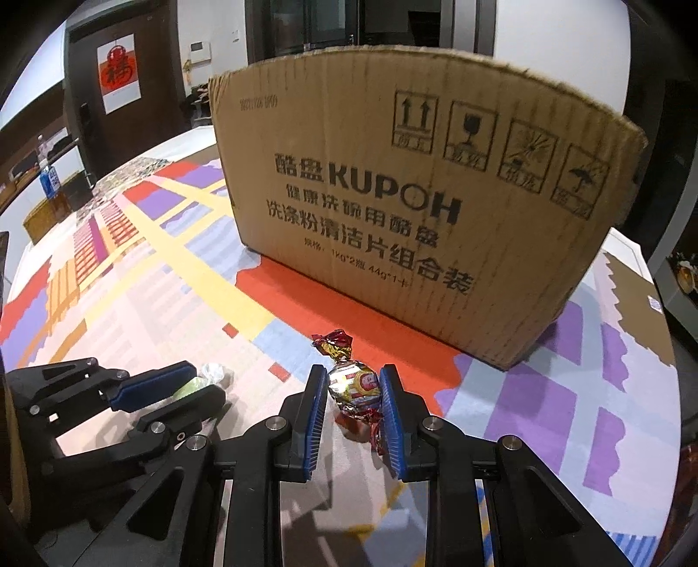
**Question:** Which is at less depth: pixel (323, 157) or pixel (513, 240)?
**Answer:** Pixel (513, 240) sits closer.

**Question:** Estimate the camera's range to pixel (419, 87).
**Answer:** 7.2cm or so.

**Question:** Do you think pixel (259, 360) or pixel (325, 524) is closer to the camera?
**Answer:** Going with pixel (325, 524).

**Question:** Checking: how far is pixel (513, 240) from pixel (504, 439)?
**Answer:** 7.4cm

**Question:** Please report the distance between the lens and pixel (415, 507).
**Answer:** I'd say 10.2cm.

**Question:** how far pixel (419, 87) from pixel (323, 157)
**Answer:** ~5.9cm

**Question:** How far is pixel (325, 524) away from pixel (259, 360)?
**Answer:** Around 10.5cm.

